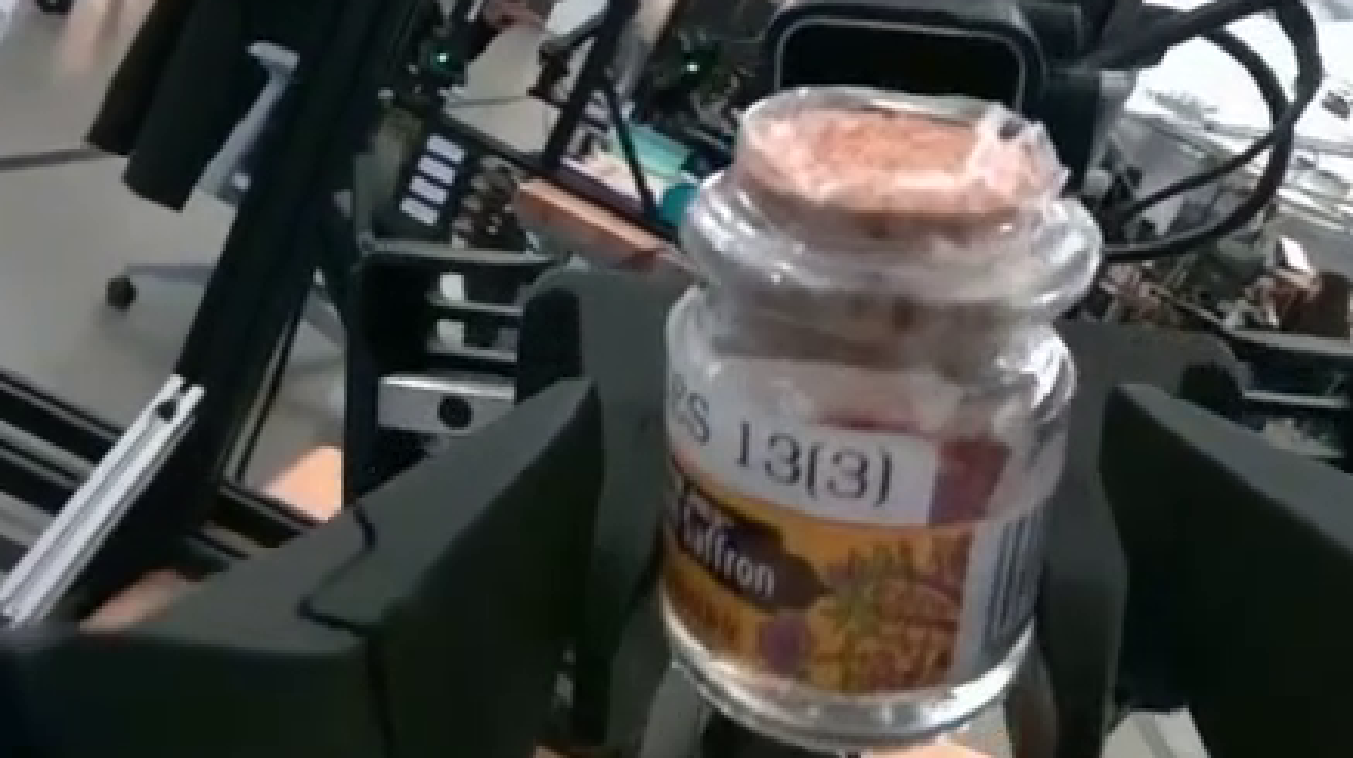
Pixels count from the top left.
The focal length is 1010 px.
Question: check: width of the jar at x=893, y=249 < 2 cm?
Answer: No

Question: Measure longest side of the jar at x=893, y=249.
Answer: 6.2 cm

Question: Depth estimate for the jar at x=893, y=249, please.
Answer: 8.0 cm

